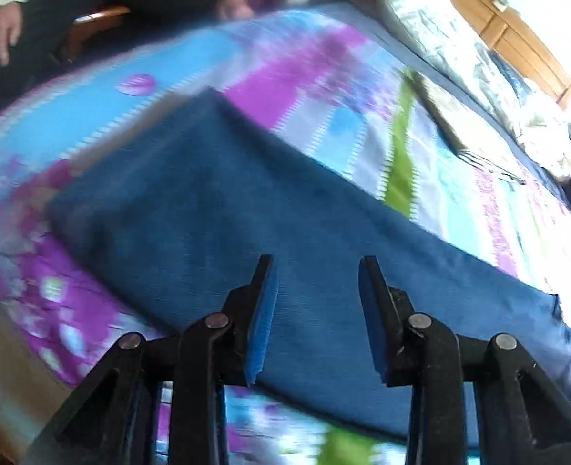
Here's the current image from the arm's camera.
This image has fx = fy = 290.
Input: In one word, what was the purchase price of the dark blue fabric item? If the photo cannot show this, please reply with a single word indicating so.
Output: Unknown
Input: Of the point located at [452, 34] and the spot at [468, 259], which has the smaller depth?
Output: The spot at [468, 259].
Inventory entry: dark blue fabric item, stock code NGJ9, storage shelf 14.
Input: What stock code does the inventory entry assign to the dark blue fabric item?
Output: The stock code assigned to the item is NGJ9.
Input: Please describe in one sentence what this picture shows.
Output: A black gripper is positioned over a dark blue piece of fabric laid out on a multicoloured patterned cloth, with pale patterned fabric and some wood in the background.
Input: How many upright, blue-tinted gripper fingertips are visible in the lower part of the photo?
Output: Two fingertips
